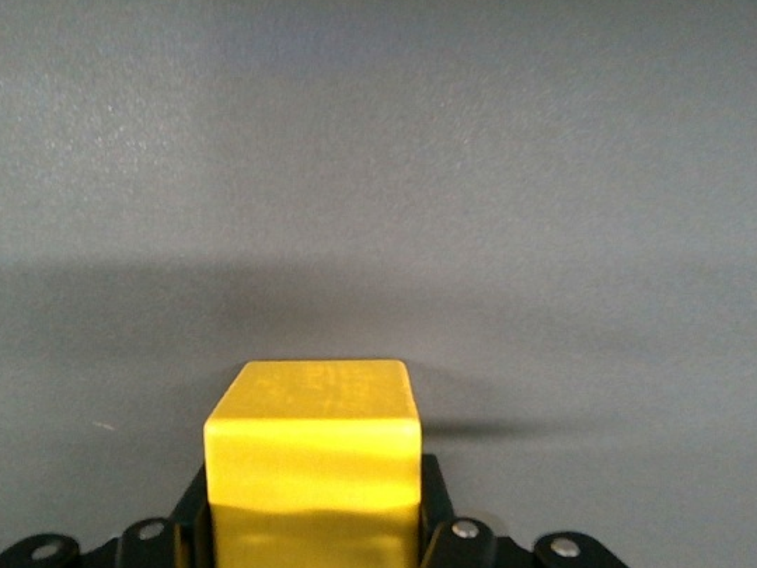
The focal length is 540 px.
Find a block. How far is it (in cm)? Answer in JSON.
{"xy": [311, 442], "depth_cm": 12.2}
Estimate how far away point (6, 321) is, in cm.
16.2
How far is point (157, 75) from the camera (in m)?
0.150
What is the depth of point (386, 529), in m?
0.125
